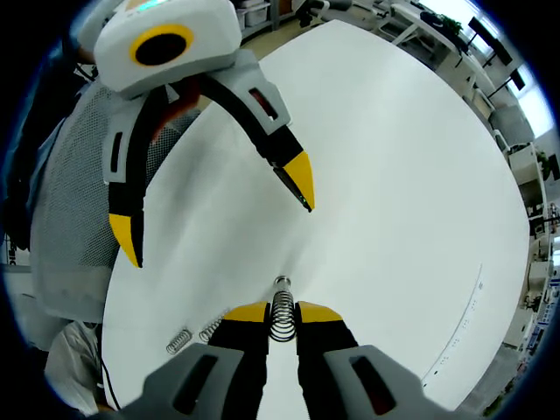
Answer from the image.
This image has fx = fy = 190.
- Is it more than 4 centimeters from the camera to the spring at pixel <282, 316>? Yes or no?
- yes
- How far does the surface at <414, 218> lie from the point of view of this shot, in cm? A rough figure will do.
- 21 centimeters
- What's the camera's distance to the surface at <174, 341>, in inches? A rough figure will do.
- 7 inches
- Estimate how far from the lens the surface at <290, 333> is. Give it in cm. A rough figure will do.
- 9 centimeters
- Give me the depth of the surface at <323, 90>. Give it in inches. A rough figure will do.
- 9 inches
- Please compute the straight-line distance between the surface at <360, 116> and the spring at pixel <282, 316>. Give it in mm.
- 266 millimeters
